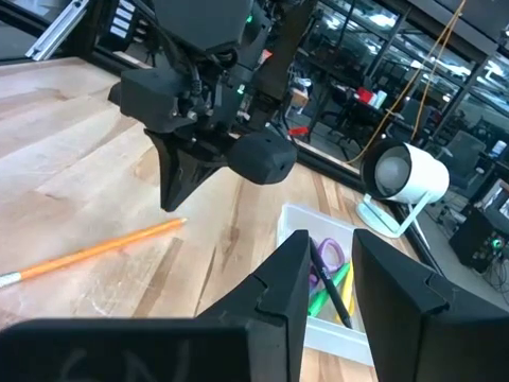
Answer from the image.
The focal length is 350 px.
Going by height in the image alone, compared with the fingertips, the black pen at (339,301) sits lower.
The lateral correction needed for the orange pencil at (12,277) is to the left.
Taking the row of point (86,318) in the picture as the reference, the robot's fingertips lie above it.
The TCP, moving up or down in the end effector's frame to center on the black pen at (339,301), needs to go 18.5 centimetres down.
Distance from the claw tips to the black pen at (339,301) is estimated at 27.9 centimetres.
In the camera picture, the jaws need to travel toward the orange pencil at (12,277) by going down.
